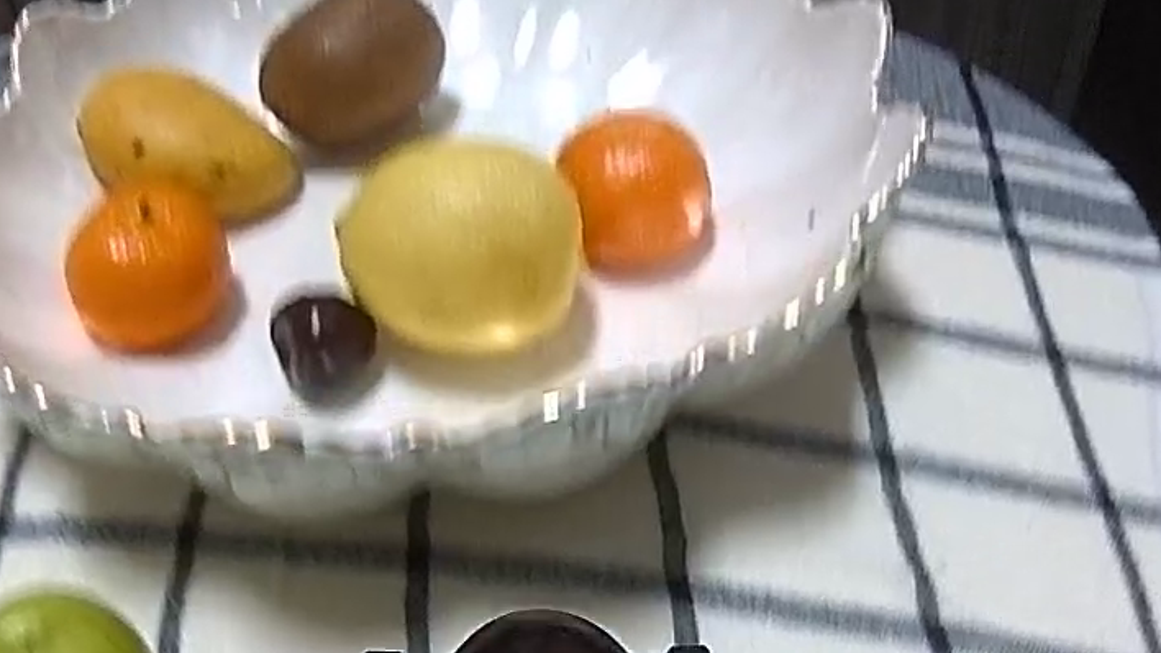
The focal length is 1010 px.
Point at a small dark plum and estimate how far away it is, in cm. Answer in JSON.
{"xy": [325, 343], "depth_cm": 25.3}
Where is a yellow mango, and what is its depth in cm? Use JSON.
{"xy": [182, 145], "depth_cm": 28.9}
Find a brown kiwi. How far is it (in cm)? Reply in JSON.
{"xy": [351, 64], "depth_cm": 30.6}
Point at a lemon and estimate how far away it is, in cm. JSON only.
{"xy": [463, 242], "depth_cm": 24.0}
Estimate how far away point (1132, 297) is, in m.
0.29
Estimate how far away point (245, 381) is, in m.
0.27
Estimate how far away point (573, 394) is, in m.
0.18
